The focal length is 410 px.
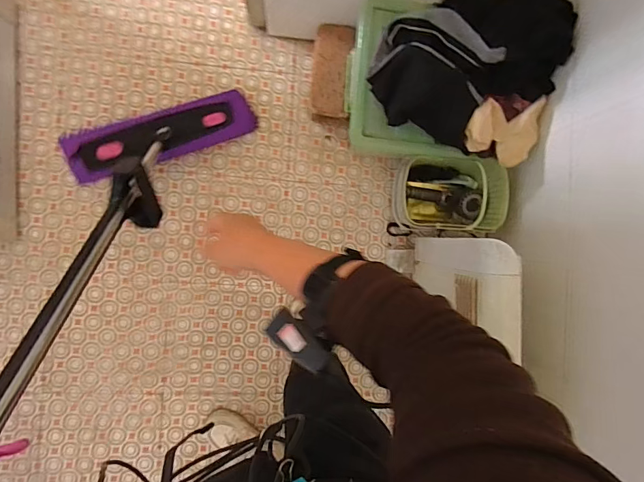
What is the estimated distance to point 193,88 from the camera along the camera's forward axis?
1190 millimetres

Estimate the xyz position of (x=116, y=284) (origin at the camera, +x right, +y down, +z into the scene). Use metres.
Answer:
(-0.570, 0.122, 1.194)

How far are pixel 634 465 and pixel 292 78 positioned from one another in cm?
120.8

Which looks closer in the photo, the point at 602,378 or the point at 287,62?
the point at 602,378

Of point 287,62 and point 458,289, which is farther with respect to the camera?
point 287,62

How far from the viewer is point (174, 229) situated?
1.194m

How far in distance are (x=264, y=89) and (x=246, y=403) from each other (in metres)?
0.908

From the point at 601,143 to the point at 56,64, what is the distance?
1.371m

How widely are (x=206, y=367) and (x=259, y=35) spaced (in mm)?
970

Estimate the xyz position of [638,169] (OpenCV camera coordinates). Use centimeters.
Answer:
(60.1, -13.5, 74.4)

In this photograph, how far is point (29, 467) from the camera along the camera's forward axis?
1.220m

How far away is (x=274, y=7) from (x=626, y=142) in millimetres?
859

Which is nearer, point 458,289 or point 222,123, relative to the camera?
point 458,289

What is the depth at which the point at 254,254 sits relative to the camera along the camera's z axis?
428mm

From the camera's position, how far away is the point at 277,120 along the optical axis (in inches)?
47.66

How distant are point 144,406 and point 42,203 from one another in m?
0.630

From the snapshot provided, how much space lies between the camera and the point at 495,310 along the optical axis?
745 mm

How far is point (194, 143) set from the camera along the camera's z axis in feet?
3.820

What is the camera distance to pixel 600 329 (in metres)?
0.846

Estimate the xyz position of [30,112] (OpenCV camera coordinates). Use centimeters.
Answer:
(-79.1, -35.1, 117.0)

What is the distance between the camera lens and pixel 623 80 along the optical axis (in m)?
0.756
